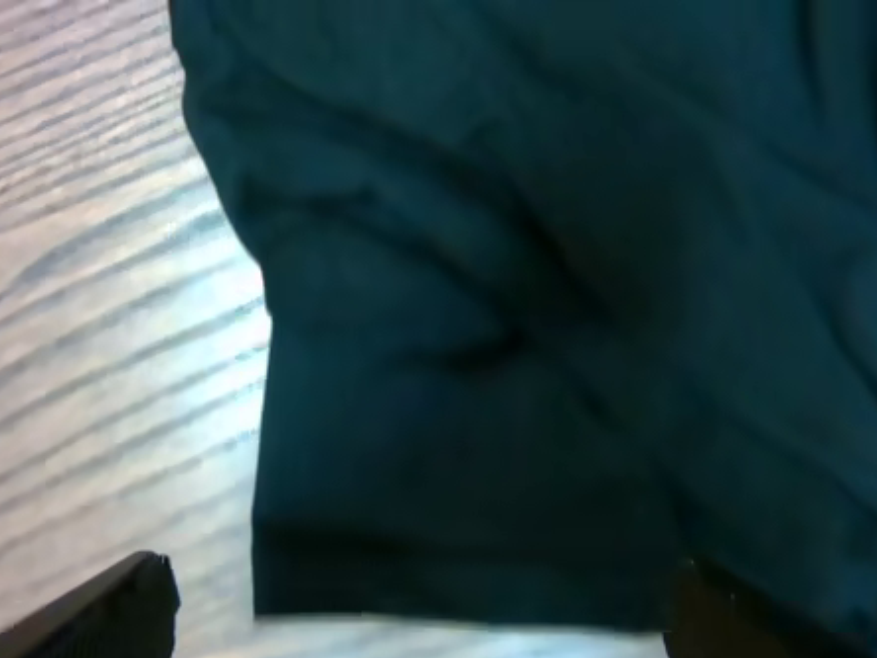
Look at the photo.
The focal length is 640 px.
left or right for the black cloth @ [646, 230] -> right
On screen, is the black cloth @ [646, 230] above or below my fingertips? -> In the camera image, the black cloth @ [646, 230] is above the fingertips.
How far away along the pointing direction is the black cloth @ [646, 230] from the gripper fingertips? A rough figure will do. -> Close to 8 cm.
